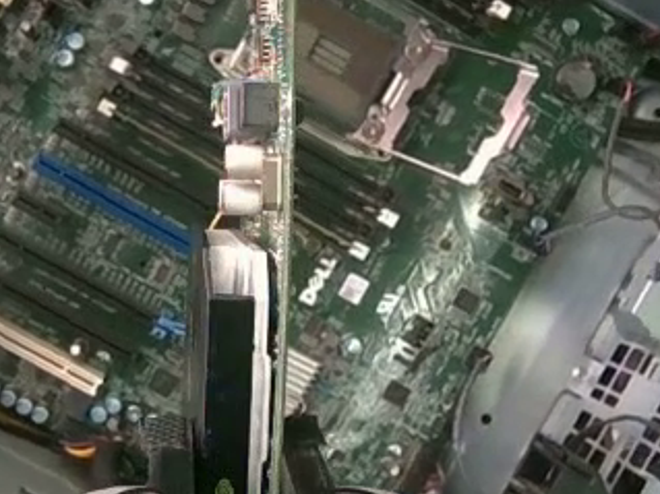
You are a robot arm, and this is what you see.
> Which sits in front relative to the camera, the gpu or the spot at [342, 329]? Answer in a sentence.
The gpu sits closer.
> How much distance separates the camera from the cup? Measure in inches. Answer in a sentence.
I'd need a view that shows the cup, and this one doesn't.
> what depth is the square silver processor socket at
Measure in inches. Tell me briefly.
Depth: 15.9 in.
> What's the camera depth reading for the spot at [65, 247]? Measure in inches. Tell me briefly.
15.2 in.
